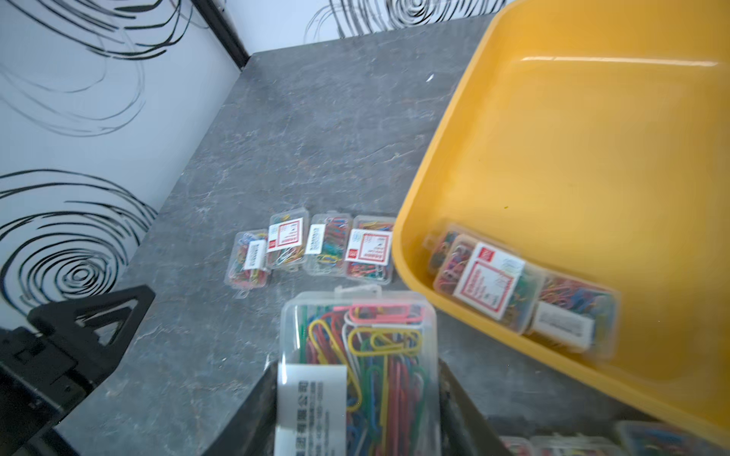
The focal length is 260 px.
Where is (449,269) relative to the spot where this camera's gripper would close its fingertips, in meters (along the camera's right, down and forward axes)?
(0.077, -0.018, 0.119)

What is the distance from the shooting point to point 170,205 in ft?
1.501

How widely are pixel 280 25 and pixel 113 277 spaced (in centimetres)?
58.7

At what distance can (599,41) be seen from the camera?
282 millimetres

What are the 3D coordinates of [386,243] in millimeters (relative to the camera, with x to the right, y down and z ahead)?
(31, 15, 270)

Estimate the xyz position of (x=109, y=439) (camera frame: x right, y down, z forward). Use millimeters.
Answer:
(-296, 237, 305)

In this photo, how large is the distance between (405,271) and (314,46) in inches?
20.55

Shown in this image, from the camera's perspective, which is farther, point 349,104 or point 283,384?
point 349,104

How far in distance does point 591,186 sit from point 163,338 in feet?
1.732

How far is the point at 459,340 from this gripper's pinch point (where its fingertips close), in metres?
0.175

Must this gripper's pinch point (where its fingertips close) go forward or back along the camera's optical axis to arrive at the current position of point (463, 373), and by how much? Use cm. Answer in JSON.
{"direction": "forward", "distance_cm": 12.9}

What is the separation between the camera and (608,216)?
0.234m

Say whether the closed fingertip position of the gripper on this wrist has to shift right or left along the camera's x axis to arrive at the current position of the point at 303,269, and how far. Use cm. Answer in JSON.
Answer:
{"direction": "left", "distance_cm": 6.7}

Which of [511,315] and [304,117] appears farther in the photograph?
[304,117]

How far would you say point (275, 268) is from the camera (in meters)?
0.311

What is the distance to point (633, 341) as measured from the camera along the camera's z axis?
0.641 ft

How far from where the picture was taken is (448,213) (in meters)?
0.282

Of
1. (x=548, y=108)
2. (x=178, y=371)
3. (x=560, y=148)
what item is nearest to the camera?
(x=560, y=148)

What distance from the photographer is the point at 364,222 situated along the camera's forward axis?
29.1cm

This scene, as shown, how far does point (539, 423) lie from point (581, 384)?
44 millimetres

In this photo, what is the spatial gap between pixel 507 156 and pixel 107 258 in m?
0.657

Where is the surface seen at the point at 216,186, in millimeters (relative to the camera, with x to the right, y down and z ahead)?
(-243, -67, 440)

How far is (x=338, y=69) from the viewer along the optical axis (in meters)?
0.470

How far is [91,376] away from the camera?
7.13 inches

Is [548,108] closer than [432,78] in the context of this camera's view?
Yes

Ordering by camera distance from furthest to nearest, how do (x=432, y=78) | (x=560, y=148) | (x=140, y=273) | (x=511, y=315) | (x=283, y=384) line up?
(x=140, y=273)
(x=432, y=78)
(x=560, y=148)
(x=511, y=315)
(x=283, y=384)

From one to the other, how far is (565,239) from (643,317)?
0.241ft
